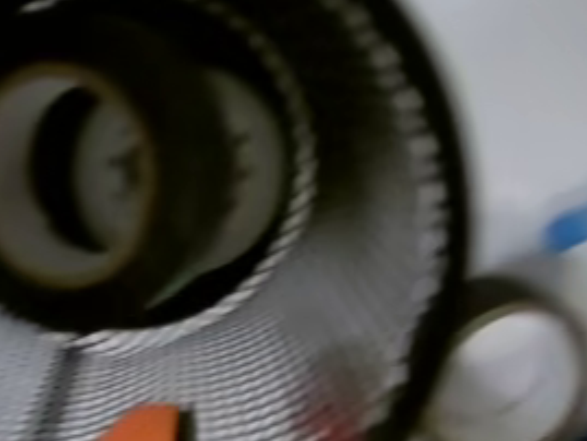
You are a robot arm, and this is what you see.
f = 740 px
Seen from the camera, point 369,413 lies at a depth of 100 mm.
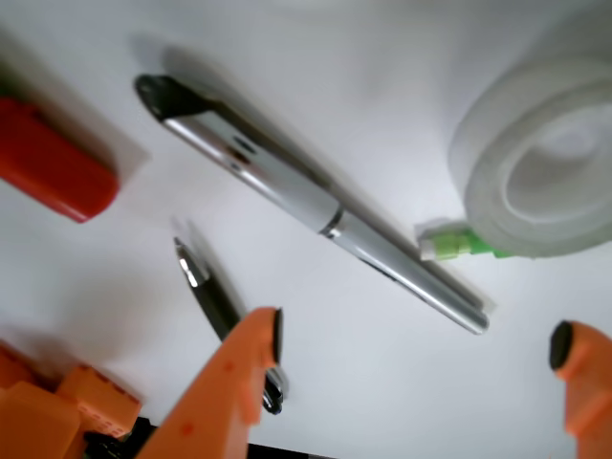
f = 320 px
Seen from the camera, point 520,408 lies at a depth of 181 mm.
